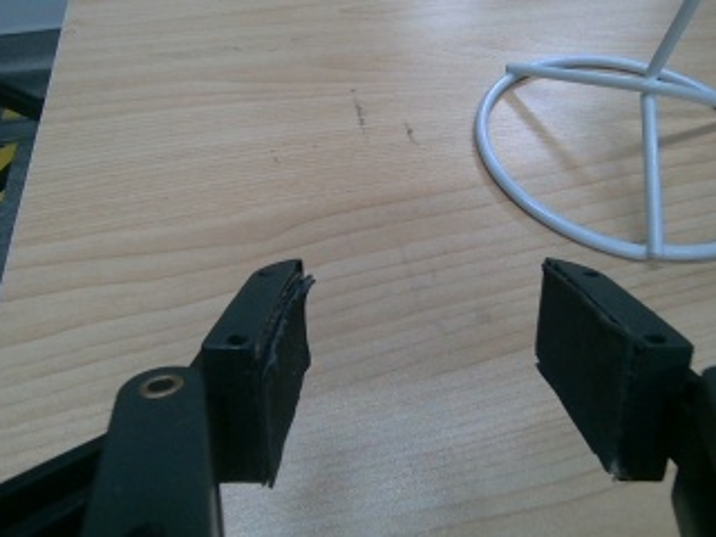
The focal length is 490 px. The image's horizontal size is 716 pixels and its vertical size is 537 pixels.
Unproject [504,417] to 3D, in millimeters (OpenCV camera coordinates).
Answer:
(46, 46, 150)

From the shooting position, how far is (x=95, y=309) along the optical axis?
0.175 metres

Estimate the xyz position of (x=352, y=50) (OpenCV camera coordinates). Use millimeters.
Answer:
(-3, -121, 269)

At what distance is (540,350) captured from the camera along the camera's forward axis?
0.113m

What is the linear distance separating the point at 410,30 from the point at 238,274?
0.187 m

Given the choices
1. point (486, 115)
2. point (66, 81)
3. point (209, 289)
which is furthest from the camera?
point (66, 81)

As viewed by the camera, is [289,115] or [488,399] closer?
[488,399]

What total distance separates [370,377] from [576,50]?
22.7cm

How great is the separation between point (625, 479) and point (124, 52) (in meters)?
0.302

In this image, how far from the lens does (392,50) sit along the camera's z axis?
0.269 meters

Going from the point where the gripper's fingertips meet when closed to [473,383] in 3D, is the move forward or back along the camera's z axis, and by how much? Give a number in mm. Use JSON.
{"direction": "forward", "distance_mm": 45}

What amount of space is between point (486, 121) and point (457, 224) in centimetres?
6.4

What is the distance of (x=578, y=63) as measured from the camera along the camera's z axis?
0.255 meters

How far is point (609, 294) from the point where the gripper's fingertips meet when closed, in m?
0.041

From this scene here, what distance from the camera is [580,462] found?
0.465 ft

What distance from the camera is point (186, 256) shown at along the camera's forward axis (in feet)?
0.618

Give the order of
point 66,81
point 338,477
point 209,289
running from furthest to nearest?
point 66,81
point 209,289
point 338,477

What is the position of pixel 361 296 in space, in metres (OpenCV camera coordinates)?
(0.001, 0.010, 0.176)

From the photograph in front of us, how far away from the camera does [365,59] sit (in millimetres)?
264

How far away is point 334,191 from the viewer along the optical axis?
0.207m

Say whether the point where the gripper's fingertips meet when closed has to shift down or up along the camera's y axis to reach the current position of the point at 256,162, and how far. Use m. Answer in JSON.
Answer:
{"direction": "up", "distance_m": 0.049}

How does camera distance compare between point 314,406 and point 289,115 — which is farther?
point 289,115

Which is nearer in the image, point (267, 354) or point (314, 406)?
point (267, 354)

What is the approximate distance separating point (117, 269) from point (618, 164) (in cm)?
21.5

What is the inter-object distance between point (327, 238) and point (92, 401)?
0.097m

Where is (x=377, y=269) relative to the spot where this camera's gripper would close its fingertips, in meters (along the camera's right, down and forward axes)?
(-0.006, -0.002, 0.072)

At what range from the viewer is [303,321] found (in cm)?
9.9
